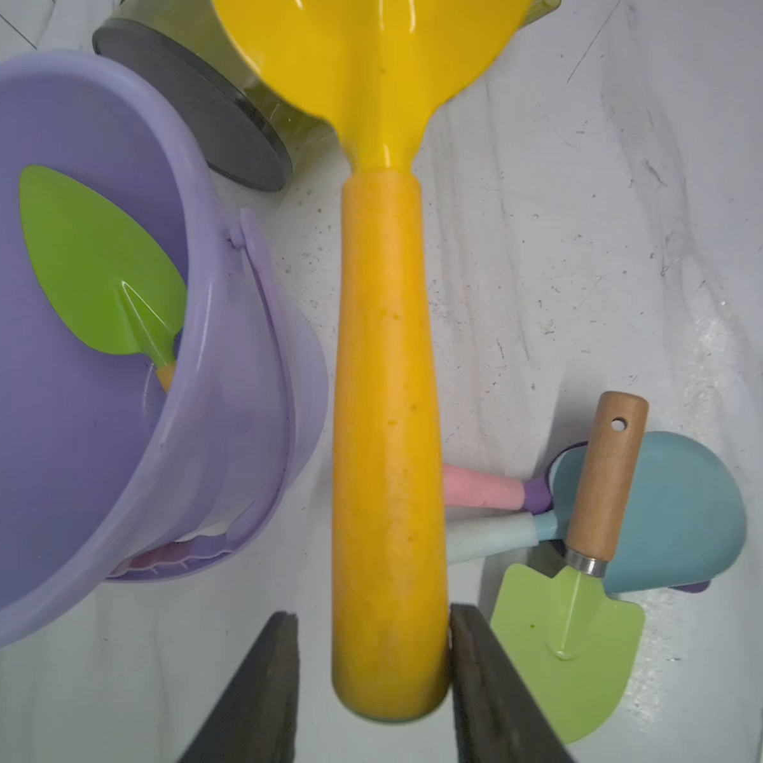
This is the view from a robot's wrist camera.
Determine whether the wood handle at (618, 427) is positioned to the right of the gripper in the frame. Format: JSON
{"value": true}
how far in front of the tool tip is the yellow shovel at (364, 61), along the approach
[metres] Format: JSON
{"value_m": 0.063}
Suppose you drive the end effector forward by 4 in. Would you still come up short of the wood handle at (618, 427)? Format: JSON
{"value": true}
